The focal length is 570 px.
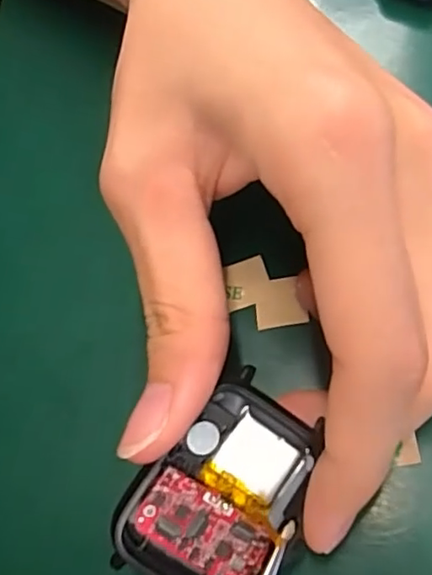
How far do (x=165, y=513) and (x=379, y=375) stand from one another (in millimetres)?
59

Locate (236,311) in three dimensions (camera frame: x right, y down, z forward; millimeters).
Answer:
(8, 6, 174)

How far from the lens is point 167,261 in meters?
0.131

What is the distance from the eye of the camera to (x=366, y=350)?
10.8 centimetres

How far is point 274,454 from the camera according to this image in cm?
15.8

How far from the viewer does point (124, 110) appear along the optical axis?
139 mm

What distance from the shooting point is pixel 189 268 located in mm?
131

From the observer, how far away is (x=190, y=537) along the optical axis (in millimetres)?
136

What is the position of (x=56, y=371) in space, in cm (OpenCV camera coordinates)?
(-4.4, 2.3, 17.8)

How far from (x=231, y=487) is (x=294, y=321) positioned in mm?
50

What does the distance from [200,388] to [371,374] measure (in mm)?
37

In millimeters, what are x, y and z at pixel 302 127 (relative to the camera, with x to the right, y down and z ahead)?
(17, -31, 104)

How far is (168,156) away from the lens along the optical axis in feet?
0.436

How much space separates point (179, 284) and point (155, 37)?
63 millimetres

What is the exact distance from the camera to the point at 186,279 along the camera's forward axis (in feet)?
0.428

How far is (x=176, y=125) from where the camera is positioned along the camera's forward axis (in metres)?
0.132
